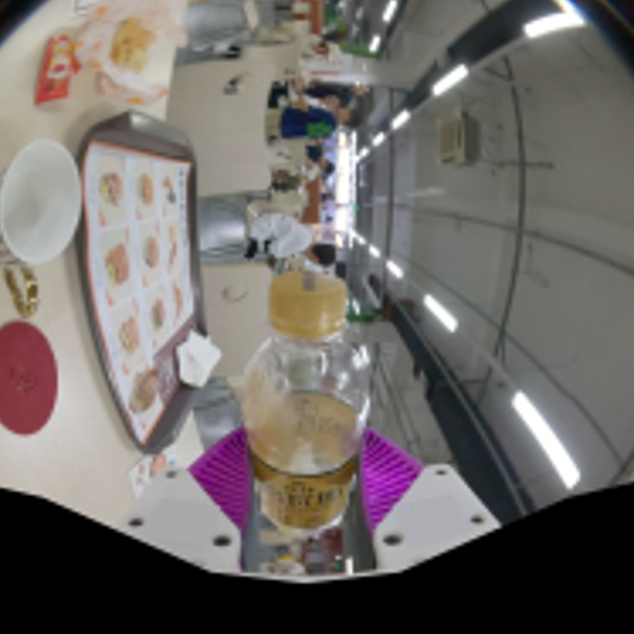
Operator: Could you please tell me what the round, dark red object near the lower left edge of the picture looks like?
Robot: It looks like a flat, dark red disc lying on the table.
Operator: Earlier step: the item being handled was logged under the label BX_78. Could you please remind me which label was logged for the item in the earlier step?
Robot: The label was BX_78.
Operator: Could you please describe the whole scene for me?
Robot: The view is turned sideways and shows an indoor eating area with a pale table, a lined tray, a white bowl and a partly filled plastic bottle held near a gripper with purple fingers. People can be seen in the background, and rows of bright lights run along the grey ceiling.
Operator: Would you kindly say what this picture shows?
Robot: It shows a gripper's view of a busy indoor eating area, turned on its side, with several items on a pale table and people in the background.
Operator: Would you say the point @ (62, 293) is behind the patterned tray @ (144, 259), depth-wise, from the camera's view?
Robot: nope
